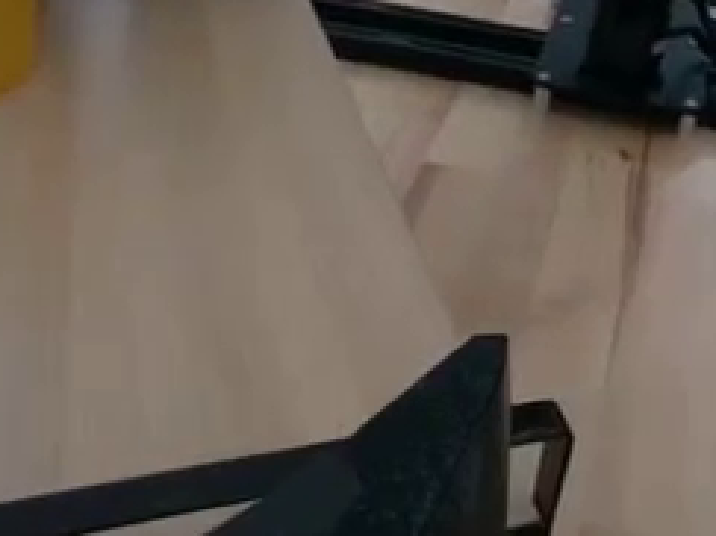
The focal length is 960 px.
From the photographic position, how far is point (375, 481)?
72 millimetres

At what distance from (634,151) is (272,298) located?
0.422 meters

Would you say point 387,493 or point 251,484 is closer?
point 387,493

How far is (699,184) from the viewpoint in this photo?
0.606 metres

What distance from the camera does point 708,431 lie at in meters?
0.438

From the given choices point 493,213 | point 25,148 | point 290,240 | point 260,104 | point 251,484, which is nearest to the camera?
point 251,484

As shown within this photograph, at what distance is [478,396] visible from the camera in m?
0.088

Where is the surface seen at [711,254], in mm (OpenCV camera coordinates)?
(212, -7, 548)

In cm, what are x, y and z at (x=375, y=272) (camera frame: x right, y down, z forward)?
(0.7, 0.1, 29.8)

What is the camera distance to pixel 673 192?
599 millimetres

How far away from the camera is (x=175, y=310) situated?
0.281 metres

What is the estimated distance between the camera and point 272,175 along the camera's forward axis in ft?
1.111

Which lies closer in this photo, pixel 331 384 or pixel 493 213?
pixel 331 384

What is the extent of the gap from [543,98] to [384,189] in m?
0.383

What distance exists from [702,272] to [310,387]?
0.350 m

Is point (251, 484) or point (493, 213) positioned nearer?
point (251, 484)

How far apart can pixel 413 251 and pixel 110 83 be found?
15.1cm

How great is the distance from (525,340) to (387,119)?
9.11 inches

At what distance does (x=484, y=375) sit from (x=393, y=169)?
52.6cm

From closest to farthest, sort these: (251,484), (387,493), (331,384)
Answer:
(387,493) < (251,484) < (331,384)

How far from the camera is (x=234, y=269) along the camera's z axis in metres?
0.296

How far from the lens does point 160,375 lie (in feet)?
0.856

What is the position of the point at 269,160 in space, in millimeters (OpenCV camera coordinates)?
(-29, -38, 345)
